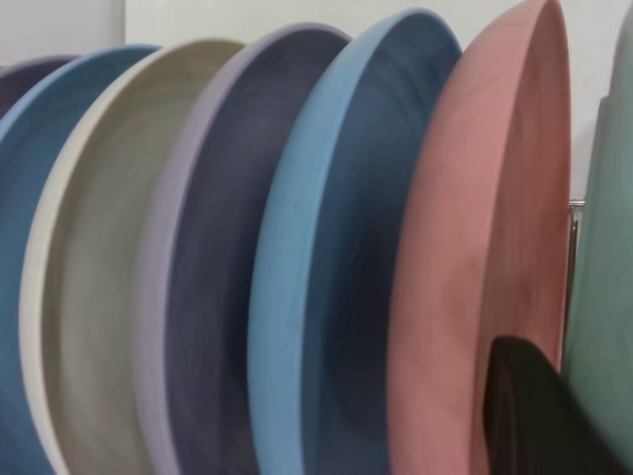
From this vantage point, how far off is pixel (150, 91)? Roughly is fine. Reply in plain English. Around 21 cm.
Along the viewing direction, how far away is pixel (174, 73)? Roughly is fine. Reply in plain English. 21 cm.
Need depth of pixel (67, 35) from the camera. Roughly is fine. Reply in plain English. I'd say 39 cm.
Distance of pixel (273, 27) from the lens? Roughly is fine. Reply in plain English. Maybe 37 cm.
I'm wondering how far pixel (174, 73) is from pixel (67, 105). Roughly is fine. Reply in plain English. Around 4 cm.
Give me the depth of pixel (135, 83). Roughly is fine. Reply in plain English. Close to 20 cm.
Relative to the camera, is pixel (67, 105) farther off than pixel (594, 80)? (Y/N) N
